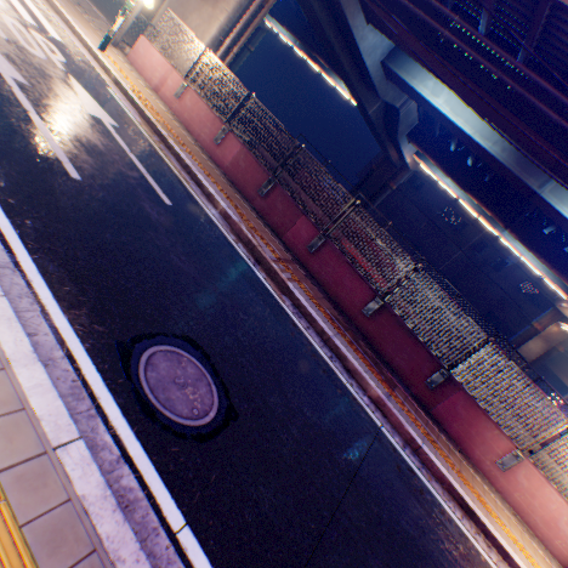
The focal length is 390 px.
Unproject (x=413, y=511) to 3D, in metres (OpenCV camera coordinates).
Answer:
(1.99, 3.53, 6.08)

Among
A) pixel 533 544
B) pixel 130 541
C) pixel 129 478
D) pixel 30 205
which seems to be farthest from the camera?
pixel 533 544

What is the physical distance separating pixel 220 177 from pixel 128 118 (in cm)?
288

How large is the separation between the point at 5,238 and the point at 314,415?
465 centimetres

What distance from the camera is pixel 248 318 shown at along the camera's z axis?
262 inches

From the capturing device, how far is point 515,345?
37.2m

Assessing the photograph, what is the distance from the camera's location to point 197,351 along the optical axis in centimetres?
493

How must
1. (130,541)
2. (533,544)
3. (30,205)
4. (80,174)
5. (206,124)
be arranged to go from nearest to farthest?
(130,541), (30,205), (80,174), (533,544), (206,124)

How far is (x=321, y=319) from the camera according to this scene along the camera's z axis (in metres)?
8.80

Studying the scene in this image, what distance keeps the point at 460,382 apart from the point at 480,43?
12.2 meters

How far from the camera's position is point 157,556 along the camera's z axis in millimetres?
2785

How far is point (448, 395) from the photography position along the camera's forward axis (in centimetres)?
950

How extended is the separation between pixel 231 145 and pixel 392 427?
910 centimetres

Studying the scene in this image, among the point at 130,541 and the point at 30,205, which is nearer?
the point at 130,541

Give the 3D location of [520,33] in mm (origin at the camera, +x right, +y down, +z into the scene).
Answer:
(7767, -8271, 13174)

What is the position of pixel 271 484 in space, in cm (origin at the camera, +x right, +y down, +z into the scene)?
(-15, 218, 420)

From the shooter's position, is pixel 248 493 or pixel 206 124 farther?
pixel 206 124

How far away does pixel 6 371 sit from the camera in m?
2.72

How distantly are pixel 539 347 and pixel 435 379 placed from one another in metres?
33.1

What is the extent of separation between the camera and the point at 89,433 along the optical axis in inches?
121

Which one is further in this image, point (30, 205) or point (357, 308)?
point (357, 308)

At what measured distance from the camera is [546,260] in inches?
1086

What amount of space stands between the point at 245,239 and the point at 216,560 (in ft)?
23.1
